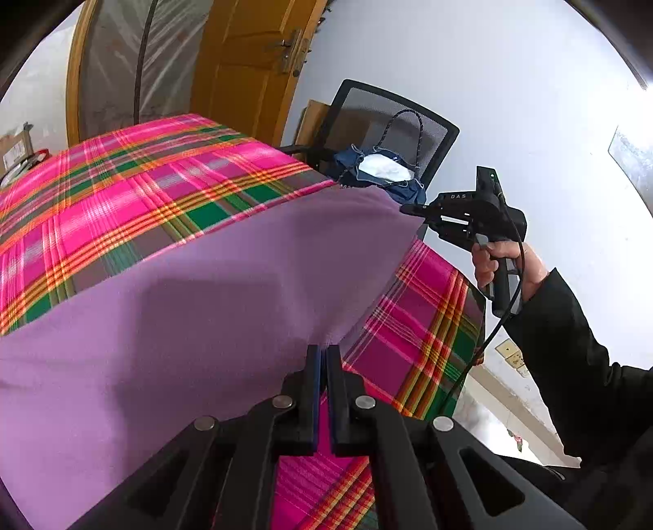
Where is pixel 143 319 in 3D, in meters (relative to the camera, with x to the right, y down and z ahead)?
(-0.123, 0.023, 0.137)

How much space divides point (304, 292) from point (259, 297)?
0.117 ft

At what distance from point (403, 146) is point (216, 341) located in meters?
0.789

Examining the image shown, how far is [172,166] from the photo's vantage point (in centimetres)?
27.2

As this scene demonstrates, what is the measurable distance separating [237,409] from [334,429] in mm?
83

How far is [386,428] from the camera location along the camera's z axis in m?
0.062

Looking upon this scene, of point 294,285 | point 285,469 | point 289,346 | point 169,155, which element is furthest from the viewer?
point 169,155

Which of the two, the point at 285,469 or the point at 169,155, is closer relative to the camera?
the point at 285,469

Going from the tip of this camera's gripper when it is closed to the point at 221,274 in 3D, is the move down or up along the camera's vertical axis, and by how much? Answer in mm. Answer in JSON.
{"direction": "up", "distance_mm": 44}

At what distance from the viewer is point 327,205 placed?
27.8cm

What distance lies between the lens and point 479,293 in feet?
0.938

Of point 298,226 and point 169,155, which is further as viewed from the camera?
point 169,155

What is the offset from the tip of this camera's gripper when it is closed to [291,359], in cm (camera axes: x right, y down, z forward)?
(-2.1, 1.3, 2.5)

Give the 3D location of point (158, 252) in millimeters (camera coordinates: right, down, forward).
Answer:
(-143, -29, 181)

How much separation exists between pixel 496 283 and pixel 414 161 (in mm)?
596

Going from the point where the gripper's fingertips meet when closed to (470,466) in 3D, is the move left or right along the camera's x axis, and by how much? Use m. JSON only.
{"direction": "right", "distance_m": 0.042}

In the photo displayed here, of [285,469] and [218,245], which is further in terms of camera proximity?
[218,245]

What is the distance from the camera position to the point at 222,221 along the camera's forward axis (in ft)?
0.748

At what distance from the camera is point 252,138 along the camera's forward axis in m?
0.394

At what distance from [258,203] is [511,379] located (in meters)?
1.290

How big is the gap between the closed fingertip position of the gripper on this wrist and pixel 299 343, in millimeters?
39

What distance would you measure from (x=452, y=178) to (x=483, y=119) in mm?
257

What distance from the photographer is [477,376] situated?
3.335 ft

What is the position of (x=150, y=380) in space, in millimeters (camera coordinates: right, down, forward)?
(-105, 57, 117)

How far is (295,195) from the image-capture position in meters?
0.295

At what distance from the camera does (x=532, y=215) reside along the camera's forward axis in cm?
61.4

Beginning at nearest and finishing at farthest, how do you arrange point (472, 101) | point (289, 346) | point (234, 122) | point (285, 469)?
point (285, 469), point (289, 346), point (472, 101), point (234, 122)
